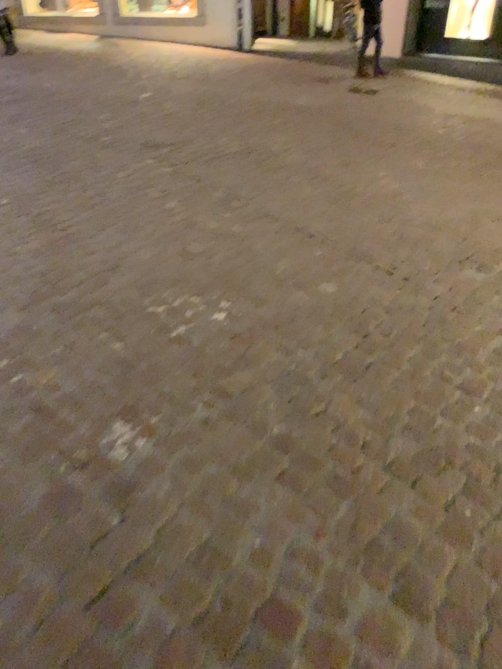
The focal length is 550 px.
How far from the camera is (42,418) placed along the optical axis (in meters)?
1.81

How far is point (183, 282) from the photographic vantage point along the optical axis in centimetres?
276

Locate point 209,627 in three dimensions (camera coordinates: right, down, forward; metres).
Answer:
(-0.09, 0.68, 1.25)

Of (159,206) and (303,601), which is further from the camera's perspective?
(159,206)

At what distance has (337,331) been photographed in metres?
2.49

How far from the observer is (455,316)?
2760 millimetres

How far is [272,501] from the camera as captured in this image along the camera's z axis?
1591mm

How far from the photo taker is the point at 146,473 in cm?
165

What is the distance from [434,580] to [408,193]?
3673 millimetres

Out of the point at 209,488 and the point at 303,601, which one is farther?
the point at 209,488

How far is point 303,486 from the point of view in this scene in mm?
1654

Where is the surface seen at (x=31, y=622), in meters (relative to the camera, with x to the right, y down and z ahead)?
(-0.49, 0.66, 1.23)

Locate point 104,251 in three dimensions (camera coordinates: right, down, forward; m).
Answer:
(-0.79, -0.41, 2.99)

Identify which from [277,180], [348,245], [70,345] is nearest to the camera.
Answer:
[70,345]

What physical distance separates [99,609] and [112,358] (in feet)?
3.41

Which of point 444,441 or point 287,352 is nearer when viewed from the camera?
point 444,441

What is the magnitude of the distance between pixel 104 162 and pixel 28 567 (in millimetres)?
3637

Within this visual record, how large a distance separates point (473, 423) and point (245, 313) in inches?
42.2

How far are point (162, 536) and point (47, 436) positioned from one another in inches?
21.2

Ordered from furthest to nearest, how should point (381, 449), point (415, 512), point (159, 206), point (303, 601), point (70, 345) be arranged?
point (159, 206) → point (70, 345) → point (381, 449) → point (415, 512) → point (303, 601)

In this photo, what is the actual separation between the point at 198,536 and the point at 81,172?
3335 millimetres

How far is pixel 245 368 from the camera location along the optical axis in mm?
2170

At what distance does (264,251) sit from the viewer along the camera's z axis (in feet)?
10.5
